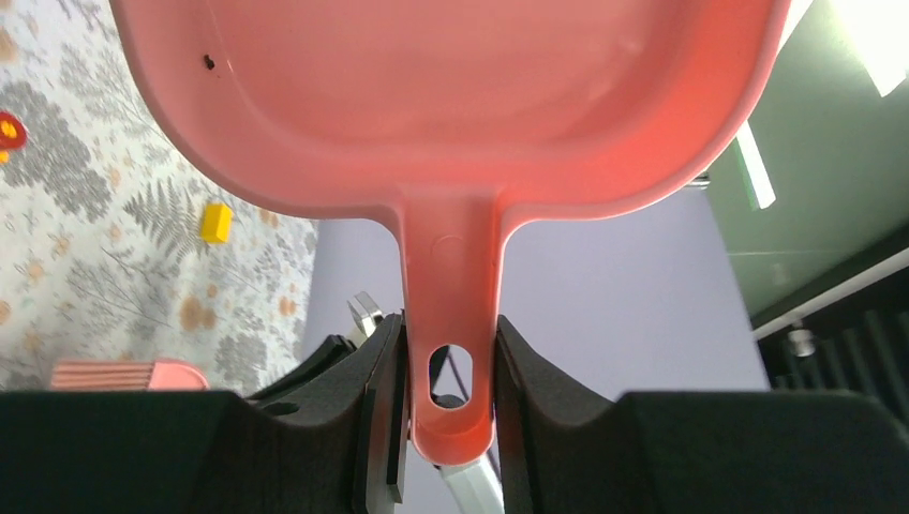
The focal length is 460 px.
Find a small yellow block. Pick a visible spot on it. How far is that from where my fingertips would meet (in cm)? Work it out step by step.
Where the fingertips would meet: pixel (449, 320), depth ≈ 14.9 cm
Small yellow block: pixel (215, 220), depth ≈ 62.4 cm
Ahead = object depth - fingertip depth = 62.4 - 14.9 = 47.5 cm
Right of the fingertips ≈ -32.5 cm
Down from the fingertips ≈ -7.6 cm
Straight-line distance = √(ahead² + right² + down²) = √(47.5² + (-32.5)² + (-7.6)²) = 58.1 cm
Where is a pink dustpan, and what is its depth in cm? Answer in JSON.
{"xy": [462, 118], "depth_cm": 13.0}
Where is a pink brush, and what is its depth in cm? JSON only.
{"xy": [80, 375], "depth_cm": 34.9}
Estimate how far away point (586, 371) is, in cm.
96.5
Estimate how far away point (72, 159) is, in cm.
42.2
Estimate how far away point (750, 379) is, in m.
0.94
